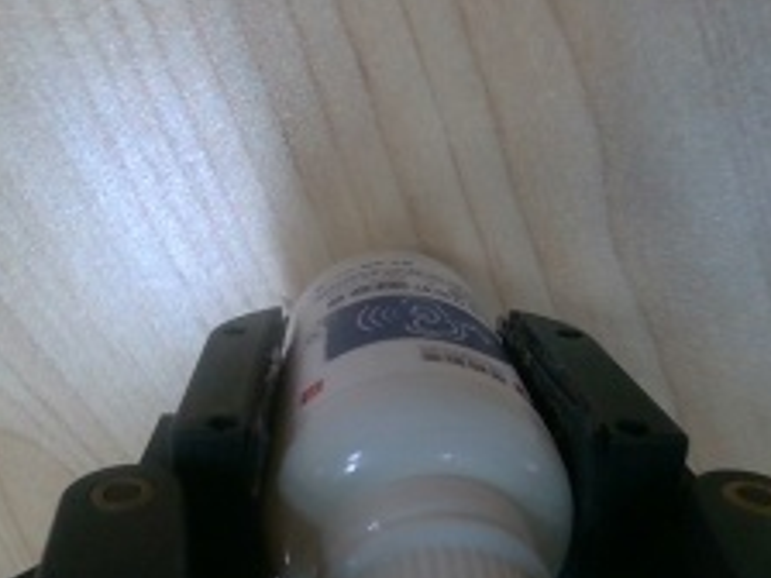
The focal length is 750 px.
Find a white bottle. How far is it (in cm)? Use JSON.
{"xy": [418, 507], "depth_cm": 6.8}
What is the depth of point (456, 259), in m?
0.118
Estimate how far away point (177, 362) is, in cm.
12.8
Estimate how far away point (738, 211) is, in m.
0.112
